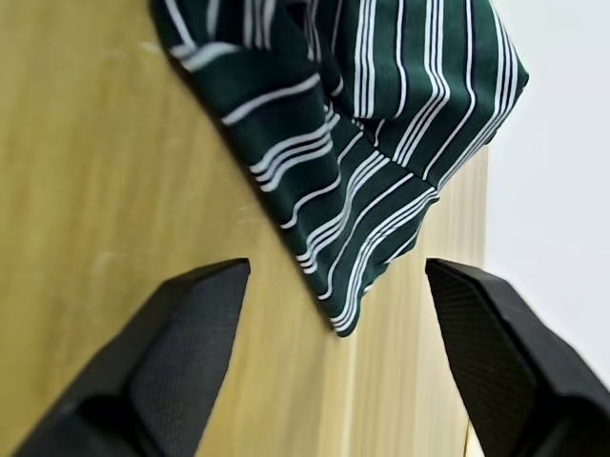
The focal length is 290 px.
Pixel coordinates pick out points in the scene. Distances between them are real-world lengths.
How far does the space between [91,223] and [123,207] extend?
1.0 centimetres

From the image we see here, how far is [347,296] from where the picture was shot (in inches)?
7.48

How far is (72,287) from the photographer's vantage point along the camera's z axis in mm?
88

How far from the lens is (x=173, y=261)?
0.104 m

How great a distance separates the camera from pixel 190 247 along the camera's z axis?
0.352 ft

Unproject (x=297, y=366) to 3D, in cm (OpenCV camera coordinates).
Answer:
(-0.6, 6.9, 16.3)

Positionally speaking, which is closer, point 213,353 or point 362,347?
point 213,353

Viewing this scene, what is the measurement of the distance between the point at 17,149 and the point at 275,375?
0.134m

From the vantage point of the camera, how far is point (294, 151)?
129mm

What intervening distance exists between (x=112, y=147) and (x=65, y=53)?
2.9 cm

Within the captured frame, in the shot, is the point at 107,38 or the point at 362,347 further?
the point at 362,347

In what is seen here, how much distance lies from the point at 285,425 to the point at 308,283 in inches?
3.02

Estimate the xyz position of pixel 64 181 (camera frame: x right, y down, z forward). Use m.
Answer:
(-0.073, -0.019, 0.087)

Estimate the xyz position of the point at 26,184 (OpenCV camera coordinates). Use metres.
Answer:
(-0.080, -0.017, 0.081)

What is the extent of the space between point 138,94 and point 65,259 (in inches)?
2.29

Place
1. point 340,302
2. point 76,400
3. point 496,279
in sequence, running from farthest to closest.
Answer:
point 340,302 > point 496,279 > point 76,400

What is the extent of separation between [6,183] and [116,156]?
0.029 meters

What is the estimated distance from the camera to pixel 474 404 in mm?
70

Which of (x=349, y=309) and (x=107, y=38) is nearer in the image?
(x=107, y=38)

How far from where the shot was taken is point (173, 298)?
0.063m

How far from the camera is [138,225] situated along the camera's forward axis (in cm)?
9.7

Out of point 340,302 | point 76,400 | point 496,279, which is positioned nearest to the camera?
point 76,400

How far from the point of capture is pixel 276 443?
5.94 inches
